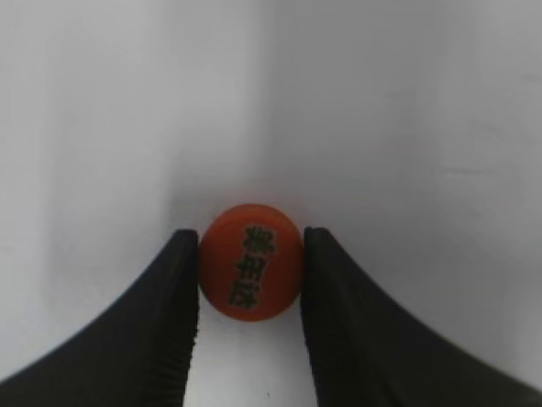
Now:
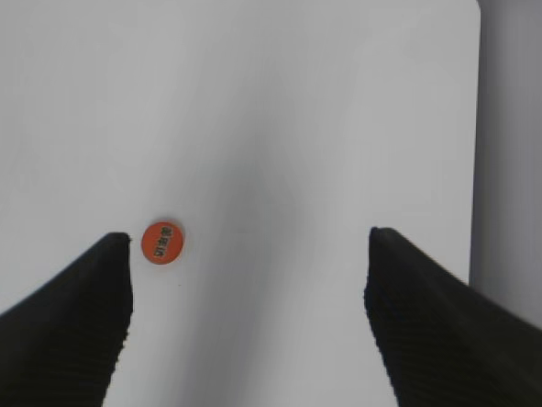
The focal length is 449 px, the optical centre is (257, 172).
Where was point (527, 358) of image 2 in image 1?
on the gripper
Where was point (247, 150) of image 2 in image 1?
out of view
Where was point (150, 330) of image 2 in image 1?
out of view
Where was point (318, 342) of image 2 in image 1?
out of view
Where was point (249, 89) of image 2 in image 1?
out of view
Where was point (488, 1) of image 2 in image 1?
out of view
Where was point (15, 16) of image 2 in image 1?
out of view
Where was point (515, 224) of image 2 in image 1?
out of view
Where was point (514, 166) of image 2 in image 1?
out of view
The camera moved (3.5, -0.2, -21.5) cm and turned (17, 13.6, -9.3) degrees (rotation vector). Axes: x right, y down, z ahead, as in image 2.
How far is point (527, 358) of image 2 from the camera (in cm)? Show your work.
Match in image 1: it moves with the camera, so can't triangulate
Estimated depth ≈ 6.6 cm
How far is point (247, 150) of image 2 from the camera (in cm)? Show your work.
Match in image 1: out of view, so can't triangulate
Estimated depth ≈ 33.4 cm
